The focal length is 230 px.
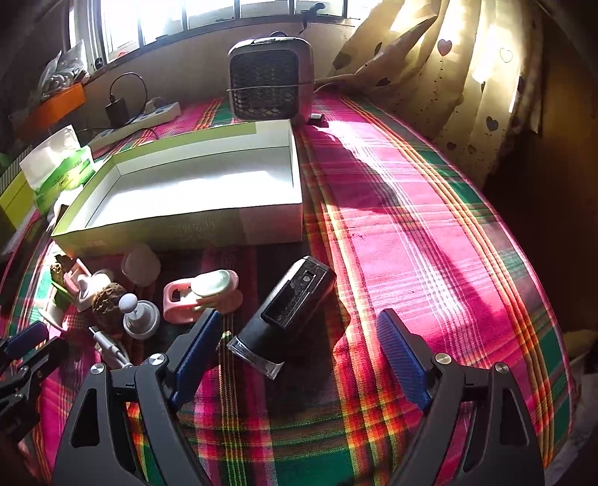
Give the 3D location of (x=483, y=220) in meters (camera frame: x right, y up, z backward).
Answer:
(0.188, 0.031, -0.174)

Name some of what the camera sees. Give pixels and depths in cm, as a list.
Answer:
- small fan heater (271,82): 22.7 cm
- pink clip (202,292): 11.1 cm
- box (187,226): 13.4 cm

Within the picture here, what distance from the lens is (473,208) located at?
18.4cm

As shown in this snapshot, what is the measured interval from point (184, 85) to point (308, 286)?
2.080 feet

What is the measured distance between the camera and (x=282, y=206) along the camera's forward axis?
130mm

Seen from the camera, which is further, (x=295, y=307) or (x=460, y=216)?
(x=460, y=216)

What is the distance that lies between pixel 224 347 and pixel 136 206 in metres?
0.173

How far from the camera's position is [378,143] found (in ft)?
0.853

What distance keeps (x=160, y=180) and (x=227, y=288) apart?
0.595ft

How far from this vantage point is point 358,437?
0.082 m

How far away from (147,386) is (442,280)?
0.172 m

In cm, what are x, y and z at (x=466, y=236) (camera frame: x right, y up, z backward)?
(14.8, 1.3, -16.1)

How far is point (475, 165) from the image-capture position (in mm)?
577

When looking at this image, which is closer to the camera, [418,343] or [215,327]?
[418,343]

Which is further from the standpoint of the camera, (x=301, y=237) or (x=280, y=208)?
(x=301, y=237)

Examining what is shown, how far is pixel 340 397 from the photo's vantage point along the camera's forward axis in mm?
96

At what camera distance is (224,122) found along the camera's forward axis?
1.051 ft

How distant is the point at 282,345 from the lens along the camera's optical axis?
4.01 inches
